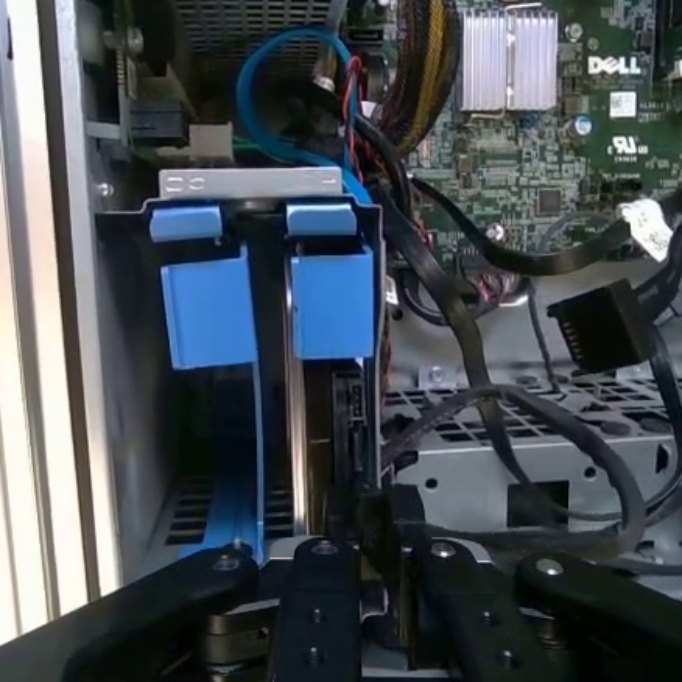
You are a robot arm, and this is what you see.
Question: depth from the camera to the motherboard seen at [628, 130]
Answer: The range from the camera to the motherboard seen at [628, 130] is 29.2cm.

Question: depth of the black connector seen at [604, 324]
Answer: The range from the camera to the black connector seen at [604, 324] is 10.3cm.

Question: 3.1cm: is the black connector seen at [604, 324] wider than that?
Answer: No

